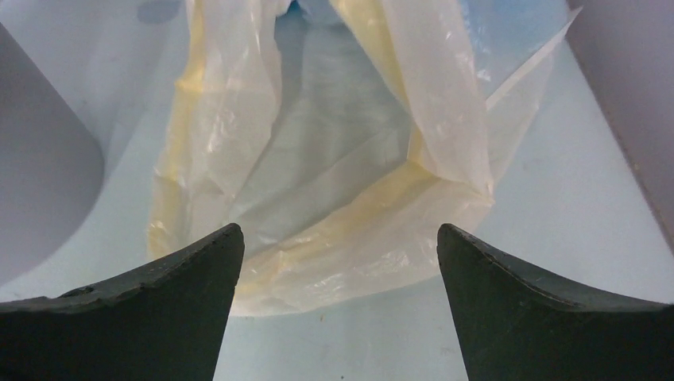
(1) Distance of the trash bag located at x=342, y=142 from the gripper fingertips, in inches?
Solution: Approx. 8.2 inches.
